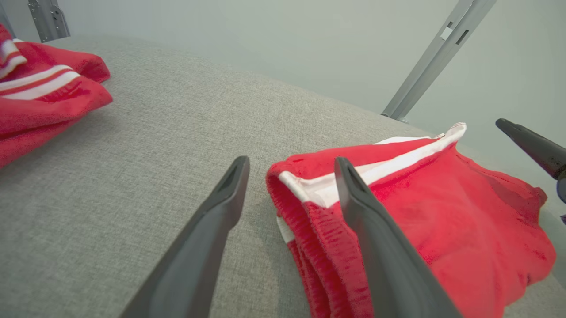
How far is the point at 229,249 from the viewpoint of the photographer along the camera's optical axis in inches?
5.00

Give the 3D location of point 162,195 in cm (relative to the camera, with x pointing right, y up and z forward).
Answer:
(-7.7, -2.8, 13.8)

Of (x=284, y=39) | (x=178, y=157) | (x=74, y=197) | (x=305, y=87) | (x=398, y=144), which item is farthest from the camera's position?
(x=305, y=87)

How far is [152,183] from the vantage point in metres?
0.141

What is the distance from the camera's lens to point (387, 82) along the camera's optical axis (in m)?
0.578

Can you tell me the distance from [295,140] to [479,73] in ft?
2.027

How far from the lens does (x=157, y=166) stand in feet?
0.497

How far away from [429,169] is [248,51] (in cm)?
51.7

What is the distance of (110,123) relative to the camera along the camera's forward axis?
6.57 inches

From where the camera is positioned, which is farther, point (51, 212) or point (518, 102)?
point (518, 102)

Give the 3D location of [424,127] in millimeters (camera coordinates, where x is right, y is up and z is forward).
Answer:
(439, 75, 659)

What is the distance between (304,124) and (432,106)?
1.841 ft

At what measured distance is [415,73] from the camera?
0.558 meters

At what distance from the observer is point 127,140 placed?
159 millimetres

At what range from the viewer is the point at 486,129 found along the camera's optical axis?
2.050 feet

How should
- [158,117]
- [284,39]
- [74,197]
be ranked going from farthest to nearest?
[284,39]
[158,117]
[74,197]

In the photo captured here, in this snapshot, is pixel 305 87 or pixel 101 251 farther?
pixel 305 87

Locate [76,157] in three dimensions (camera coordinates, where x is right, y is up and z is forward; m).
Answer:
(-0.138, -0.004, 0.139)

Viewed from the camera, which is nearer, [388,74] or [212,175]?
[212,175]

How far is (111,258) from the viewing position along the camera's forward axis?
0.108 meters

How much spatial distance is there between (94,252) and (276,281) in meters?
0.098

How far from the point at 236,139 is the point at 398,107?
0.591 m

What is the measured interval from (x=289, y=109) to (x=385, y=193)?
13.6cm
